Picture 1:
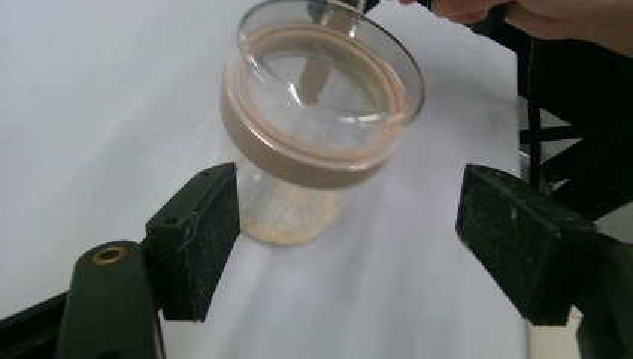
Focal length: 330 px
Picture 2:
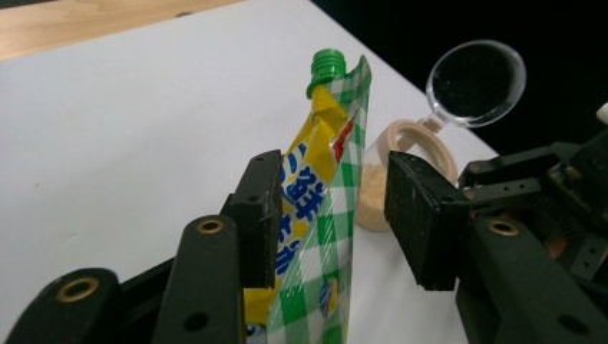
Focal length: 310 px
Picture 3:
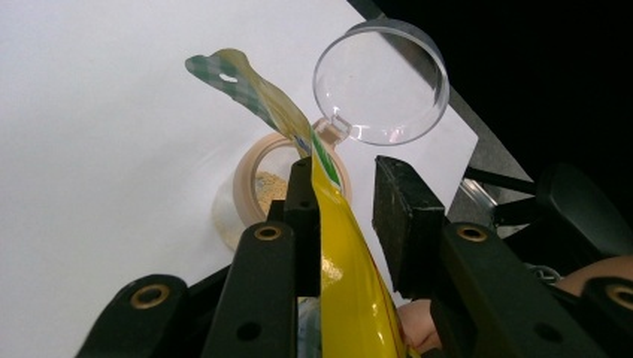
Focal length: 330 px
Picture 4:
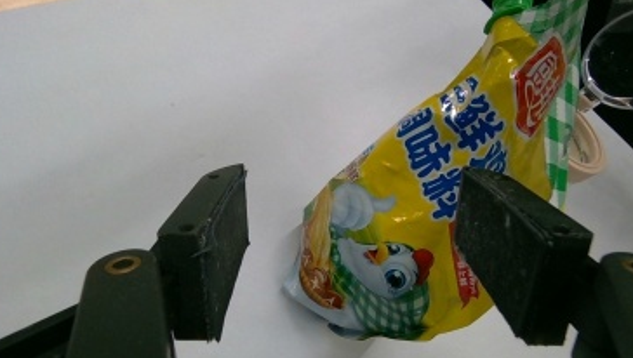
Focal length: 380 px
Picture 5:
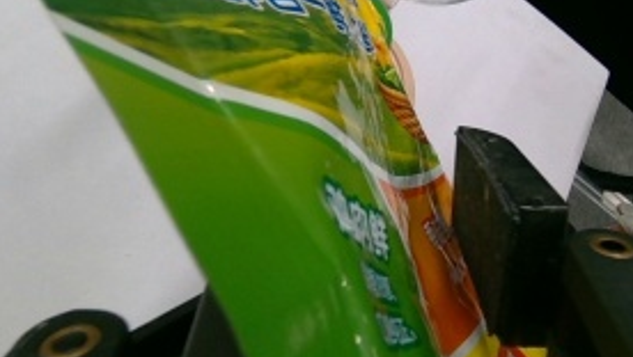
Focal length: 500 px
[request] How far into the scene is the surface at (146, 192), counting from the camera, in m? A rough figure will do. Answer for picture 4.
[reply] about 0.24 m
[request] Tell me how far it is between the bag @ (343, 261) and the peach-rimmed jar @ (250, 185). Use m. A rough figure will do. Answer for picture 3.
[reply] about 0.13 m
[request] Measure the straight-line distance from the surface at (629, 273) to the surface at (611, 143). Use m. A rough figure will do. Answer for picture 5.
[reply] about 1.68 m
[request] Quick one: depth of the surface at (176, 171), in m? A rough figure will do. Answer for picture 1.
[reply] about 0.20 m
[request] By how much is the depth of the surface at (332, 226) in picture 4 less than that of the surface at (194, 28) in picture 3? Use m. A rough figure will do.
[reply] 0.10 m
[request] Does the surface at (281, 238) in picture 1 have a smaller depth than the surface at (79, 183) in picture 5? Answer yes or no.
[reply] yes
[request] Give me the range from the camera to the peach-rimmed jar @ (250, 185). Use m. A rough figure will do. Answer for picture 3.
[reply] about 0.20 m
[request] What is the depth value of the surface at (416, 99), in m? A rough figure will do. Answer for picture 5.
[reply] about 0.35 m
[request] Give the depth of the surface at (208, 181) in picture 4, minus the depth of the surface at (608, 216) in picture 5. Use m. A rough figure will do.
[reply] -1.23 m
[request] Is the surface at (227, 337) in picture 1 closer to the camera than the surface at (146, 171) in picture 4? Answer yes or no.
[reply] yes
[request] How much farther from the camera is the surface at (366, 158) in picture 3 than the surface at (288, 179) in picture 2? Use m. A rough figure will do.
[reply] 0.22 m
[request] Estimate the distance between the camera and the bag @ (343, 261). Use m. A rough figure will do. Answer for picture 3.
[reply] about 0.08 m
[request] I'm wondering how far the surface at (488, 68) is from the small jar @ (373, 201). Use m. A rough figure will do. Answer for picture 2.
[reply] about 0.16 m
